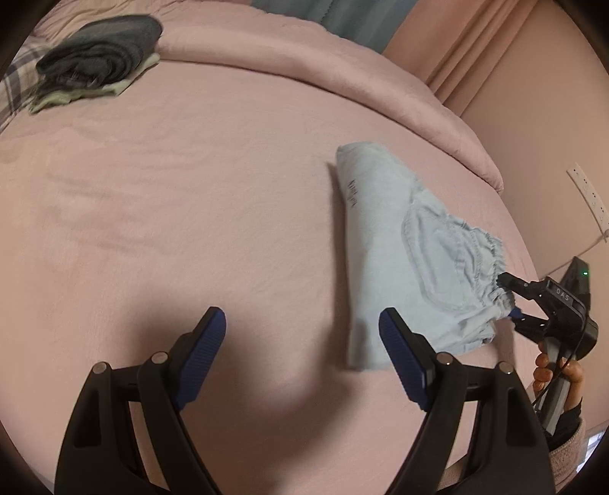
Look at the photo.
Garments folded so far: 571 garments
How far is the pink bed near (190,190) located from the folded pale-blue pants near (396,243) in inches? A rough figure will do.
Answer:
Around 7 inches.
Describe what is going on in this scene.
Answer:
A light blue garment lies folded lengthwise on a pink bed, and a person at the right is holding a black gripper device to one end of it. Another black gripper with blue pads is open in the foreground. A stack of folded fabric sits at the top left, and a rolled pink cover runs along the far side of the bed.
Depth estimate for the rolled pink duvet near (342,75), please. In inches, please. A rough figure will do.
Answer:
Around 16 inches.
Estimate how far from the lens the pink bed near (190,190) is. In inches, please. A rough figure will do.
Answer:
Around 7 inches.
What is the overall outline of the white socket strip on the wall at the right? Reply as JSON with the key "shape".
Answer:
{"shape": "long rectangle"}
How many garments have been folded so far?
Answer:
So far, 571 garments have been folded.
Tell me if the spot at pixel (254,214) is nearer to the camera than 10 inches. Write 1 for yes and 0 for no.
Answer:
1
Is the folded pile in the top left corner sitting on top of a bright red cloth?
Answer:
No, the cloth under the dark folded item is pale green.
